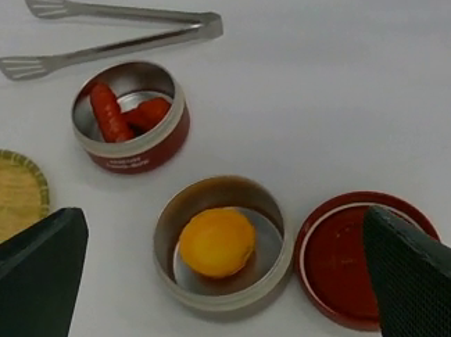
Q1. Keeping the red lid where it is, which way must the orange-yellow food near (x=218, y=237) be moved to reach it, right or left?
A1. right

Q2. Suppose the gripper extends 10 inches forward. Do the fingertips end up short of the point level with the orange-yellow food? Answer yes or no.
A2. no

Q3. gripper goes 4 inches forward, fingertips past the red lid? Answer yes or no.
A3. no

